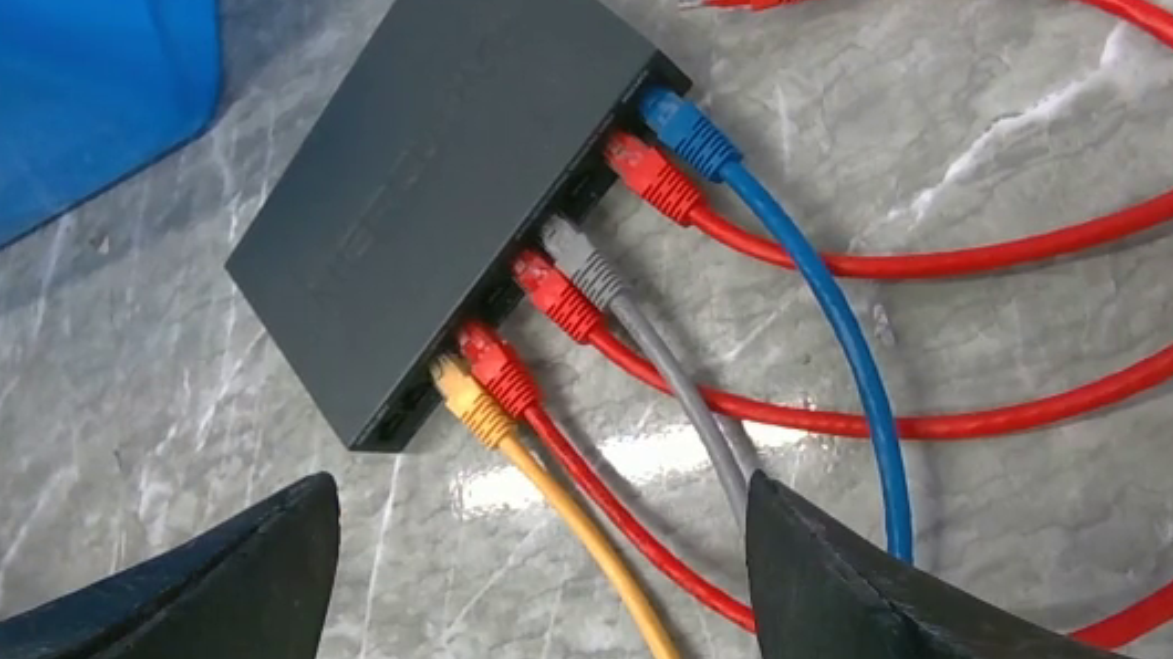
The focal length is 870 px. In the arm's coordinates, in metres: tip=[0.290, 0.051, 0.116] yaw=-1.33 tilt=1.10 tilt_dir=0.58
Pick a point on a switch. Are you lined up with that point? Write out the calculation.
Switch: at (443, 171)
Where the gripper would land if it went straight down: (766, 498)
Offset right in the image ≈ -0.093 m
Offset up in the image ≈ 0.103 m
Image right, in the arm's axes = (cos(yaw), sin(yaw)) = (cos(-1.33), sin(-1.33)) = (0.238, -0.971)
Image up, in the arm's axes = (-sin(yaw), cos(yaw)) = (0.971, 0.238)
Move = offset right * image right + offset up * image up = -0.093 * (0.238, -0.971) + 0.103 * (0.971, 0.238) = (0.078, 0.115) m
New position = tip + move = (0.290, 0.051) + (0.078, 0.115) = (0.368, 0.166) m
Length of the move = sqrt(0.078^2 + 0.115^2) = 0.139 m
Lined up (within 0.02 m)? 0.139 >= 0.02, so no
